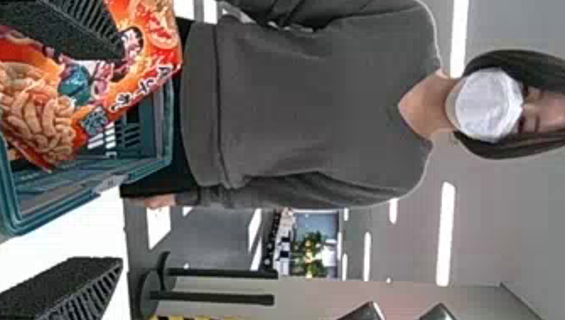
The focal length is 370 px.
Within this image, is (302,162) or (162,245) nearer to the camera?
(302,162)

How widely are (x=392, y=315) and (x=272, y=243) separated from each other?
7684 mm

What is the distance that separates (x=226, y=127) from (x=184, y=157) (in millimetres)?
123

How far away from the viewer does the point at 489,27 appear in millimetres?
3321

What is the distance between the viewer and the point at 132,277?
2.279 metres

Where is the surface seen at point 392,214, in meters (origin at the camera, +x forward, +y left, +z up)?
(6.675, -1.943, -0.979)

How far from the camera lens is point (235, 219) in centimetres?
572.3

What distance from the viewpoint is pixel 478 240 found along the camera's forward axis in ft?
11.453

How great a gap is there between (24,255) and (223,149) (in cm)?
44.9

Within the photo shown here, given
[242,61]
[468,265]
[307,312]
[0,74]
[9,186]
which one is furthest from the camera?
[468,265]

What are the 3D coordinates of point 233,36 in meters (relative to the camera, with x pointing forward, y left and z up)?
(0.828, 0.113, 0.284)

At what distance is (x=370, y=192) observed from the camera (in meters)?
0.850

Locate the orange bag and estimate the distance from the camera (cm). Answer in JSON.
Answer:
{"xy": [39, 113], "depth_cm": 31.0}

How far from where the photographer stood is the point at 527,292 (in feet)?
9.033

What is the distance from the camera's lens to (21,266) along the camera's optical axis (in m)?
0.421

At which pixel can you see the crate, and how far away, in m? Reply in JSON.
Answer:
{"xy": [9, 211], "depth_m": 0.216}

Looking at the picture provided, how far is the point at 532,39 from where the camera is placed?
2.718 metres

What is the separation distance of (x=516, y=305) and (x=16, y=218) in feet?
10.879

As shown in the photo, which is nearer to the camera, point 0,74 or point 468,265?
point 0,74
